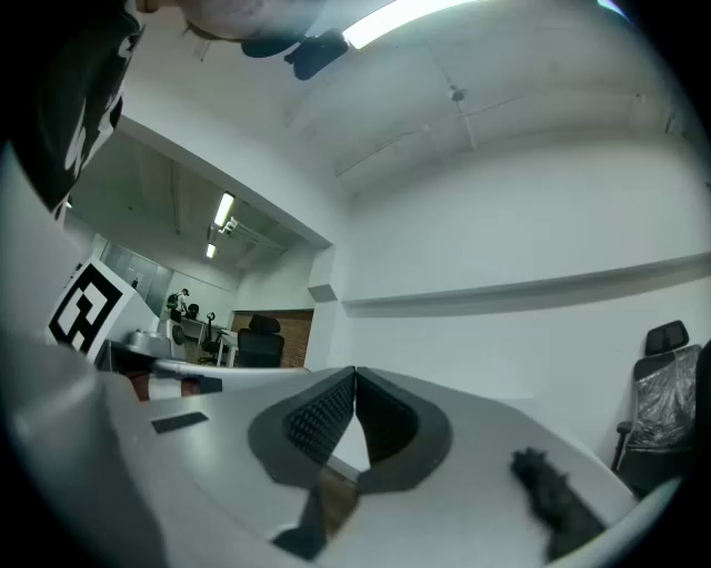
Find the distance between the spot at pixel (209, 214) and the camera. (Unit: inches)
Roughly 111.4 inches from the viewpoint.
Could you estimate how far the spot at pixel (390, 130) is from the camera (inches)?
59.1 inches, roughly.
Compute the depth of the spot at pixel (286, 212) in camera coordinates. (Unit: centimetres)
The spot at pixel (286, 212) sits about 146.5 centimetres away.
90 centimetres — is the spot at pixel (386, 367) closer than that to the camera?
no
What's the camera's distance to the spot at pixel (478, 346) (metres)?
Roughly 0.943 metres from the viewpoint.
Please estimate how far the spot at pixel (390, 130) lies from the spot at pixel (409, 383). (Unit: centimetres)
That's roughly 232.1 centimetres.
